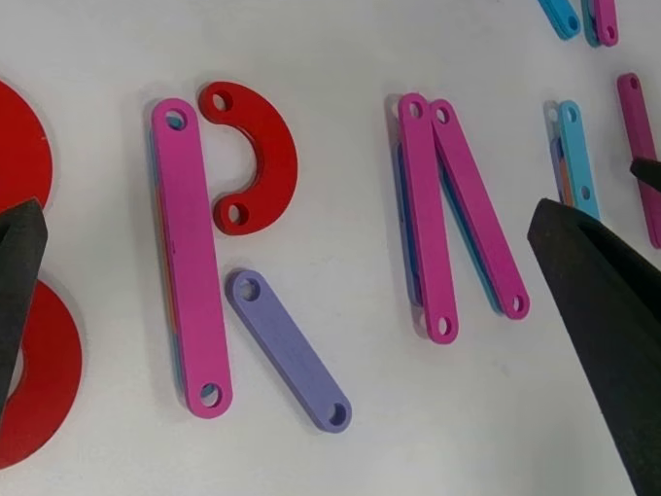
Operator: To grasp the pink bar at [176, 142], what opening width is needed? (Unit: m) A rough figure will do. Just the number.
Robot: 0.02
Operator: Which has more distance from the camera: the pink bar at [176, 142] or the short purple plastic bar at [453, 144]?
Robot: short purple plastic bar
Operator: Let me know the length of the pink bar at [176, 142]. (Unit: m) A rough figure will do. Just the number.
Robot: 0.13
